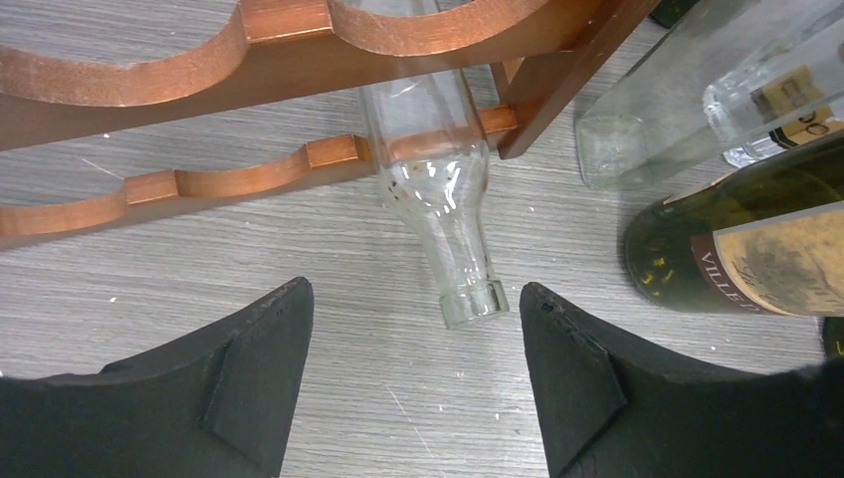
Picture this frame reflected across its vertical center line. On which side of the wine bottle located at (734, 246), right or left, does the labelled bottle located at (429, 146) land? Right
With zero at the image's left edge, would a horizontal ruler reading at the labelled bottle located at (429, 146) exceed one at the wine bottle located at (734, 246)? No
After mirroring the image left-to-right, which would appear higher, the labelled bottle located at (429, 146) or the wine bottle located at (734, 246)? The labelled bottle
